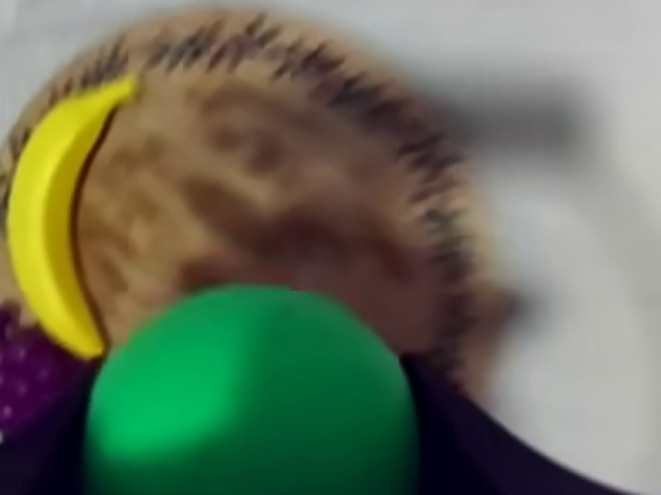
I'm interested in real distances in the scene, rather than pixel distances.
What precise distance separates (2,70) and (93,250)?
133 millimetres

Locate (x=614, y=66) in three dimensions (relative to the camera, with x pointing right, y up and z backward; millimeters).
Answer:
(138, 86, -288)

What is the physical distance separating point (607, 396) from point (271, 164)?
201 mm

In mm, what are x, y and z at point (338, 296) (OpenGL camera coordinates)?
(4, -24, -318)

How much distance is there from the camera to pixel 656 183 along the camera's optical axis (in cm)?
28.6

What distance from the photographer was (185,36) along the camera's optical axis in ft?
1.06

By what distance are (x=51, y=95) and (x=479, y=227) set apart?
0.24m

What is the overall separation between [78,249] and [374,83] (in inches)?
7.33

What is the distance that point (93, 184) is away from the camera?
1.139ft

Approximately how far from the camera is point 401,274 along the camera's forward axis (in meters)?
0.31

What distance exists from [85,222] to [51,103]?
0.234ft

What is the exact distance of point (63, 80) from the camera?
13.41 inches

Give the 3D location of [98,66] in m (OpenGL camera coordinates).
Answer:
(-0.126, 0.099, -0.334)

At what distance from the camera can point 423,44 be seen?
307 millimetres

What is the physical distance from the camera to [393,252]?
30.8 centimetres

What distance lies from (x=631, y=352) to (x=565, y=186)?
0.281ft

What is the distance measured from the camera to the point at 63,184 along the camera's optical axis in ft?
1.07

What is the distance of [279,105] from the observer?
31.7 cm

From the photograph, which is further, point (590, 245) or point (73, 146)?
point (73, 146)

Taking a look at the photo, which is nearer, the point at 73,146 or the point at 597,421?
the point at 597,421
